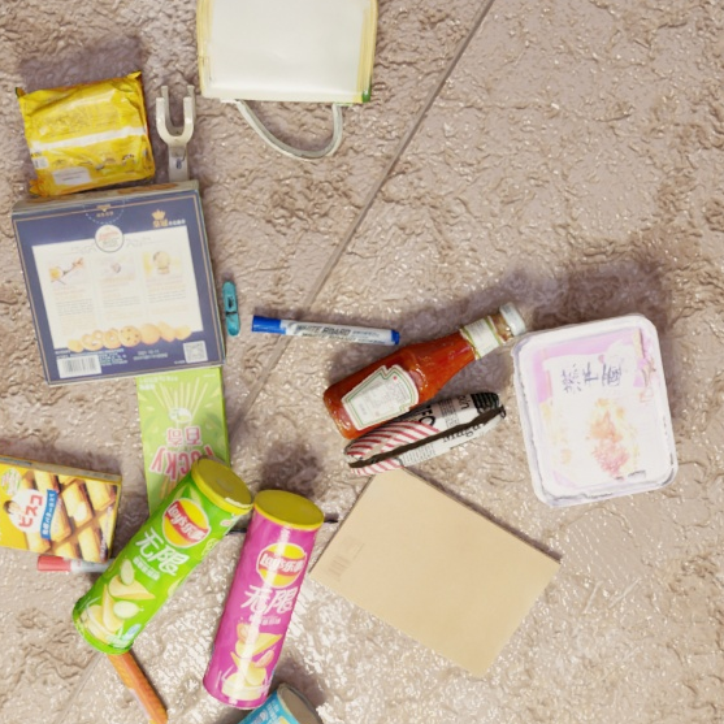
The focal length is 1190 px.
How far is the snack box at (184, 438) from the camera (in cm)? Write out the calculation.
Edges: (138, 376), (151, 509)
Physical size across the line of sight ≈ 13.4 cm
Apparent size = √((151 - 138)² + (509 - 376)²) = 134 px
Distance from the camera = focal length · physical size / apparent size = 1190 · 13.4 / 134 = 119.0 cm
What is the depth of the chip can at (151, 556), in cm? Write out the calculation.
Edges: (234, 472), (87, 642)
Physical size across the line of sight ≈ 22.1 cm
Apparent size = √((234 - 87)² + (642 - 472)²) = 225 px
Distance from the camera = focal length · physical size / apparent size = 1190 · 22.1 / 225 = 116.9 cm
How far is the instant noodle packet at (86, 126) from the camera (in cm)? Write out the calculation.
Edges: (26, 144), (148, 126)
Physical size across the line of sight ≈ 11.8 cm
Apparent size = √((148 - 26)² + (144 - 126)²) = 123 px
Distance from the camera = focal length · physical size / apparent size = 1190 · 11.8 / 123 = 114.2 cm
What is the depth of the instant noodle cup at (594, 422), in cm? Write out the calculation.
Edges: (579, 323), (611, 499)
Physical size across the line of sight ≈ 17.2 cm
Apparent size = √((611 - 579)² + (499 - 323)²) = 179 px
Distance from the camera = focal length · physical size / apparent size = 1190 · 17.2 / 179 = 114.3 cm
